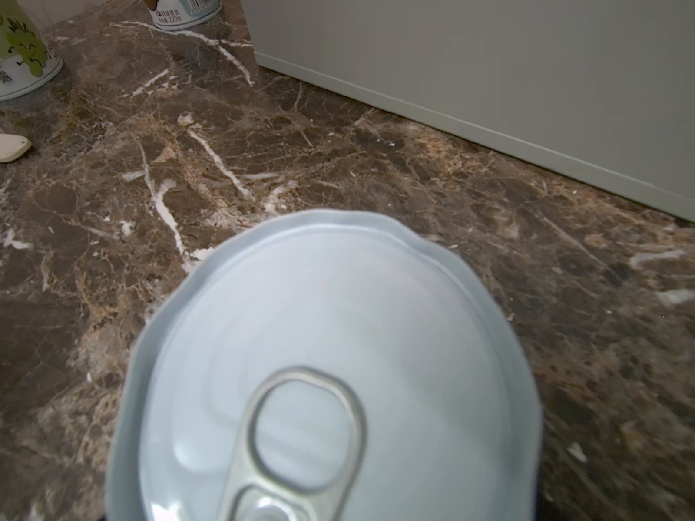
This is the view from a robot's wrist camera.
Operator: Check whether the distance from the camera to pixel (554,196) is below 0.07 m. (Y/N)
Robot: N
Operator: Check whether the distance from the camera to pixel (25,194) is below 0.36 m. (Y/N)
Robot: Y
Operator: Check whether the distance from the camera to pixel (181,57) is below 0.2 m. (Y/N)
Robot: N
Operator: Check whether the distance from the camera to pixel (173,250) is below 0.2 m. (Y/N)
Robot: Y
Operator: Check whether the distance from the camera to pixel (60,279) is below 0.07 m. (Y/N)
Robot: N
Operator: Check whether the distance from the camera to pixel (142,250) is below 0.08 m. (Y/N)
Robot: N
